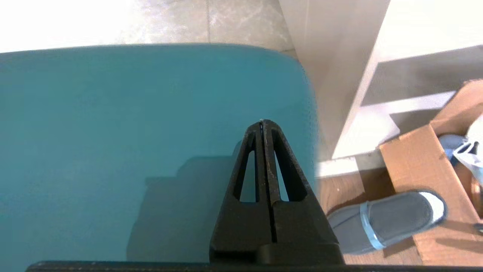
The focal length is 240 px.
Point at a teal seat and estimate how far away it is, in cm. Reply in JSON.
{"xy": [132, 132], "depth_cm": 19.1}
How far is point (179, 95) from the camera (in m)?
0.204
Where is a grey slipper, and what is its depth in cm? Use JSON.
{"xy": [385, 223], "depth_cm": 54.4}
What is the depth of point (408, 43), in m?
0.371
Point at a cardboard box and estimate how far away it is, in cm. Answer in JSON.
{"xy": [415, 163], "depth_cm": 56.6}
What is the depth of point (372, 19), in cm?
39.5
